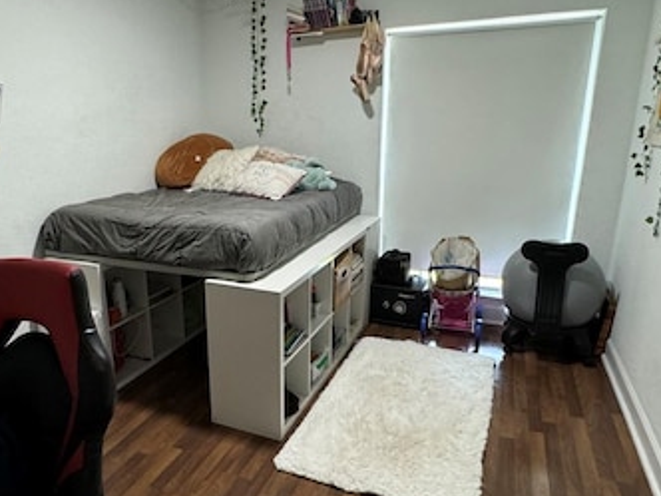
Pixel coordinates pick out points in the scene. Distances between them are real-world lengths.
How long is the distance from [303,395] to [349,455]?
448 mm

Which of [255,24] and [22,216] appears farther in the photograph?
[255,24]

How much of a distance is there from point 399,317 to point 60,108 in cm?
250

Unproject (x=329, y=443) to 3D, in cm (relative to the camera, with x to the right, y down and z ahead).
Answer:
(-2, 89, 227)

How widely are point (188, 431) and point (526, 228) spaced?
2.59m

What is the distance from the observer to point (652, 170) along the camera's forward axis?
9.19ft

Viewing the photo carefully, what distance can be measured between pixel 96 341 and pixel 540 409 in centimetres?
235

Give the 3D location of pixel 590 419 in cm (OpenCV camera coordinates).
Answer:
(126, 85, 262)

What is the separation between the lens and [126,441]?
2244 millimetres

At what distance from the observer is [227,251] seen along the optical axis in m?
2.20

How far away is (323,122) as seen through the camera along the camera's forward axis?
146 inches

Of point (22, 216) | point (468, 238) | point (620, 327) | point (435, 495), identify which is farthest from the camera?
point (468, 238)

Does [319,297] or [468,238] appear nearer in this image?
[319,297]

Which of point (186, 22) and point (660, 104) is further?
point (186, 22)

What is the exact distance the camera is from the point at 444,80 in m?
3.52

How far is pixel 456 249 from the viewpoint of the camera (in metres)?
3.57

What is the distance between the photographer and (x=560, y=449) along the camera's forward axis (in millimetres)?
2375

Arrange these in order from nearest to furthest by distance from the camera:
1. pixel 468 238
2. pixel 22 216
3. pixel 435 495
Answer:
pixel 435 495, pixel 22 216, pixel 468 238

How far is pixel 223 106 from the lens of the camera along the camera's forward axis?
12.6ft

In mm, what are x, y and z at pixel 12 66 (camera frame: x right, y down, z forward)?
(-1542, -874, 2265)

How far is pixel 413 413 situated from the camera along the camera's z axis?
2.53m

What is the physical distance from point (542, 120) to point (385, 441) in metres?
2.30

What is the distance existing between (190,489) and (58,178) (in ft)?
5.78
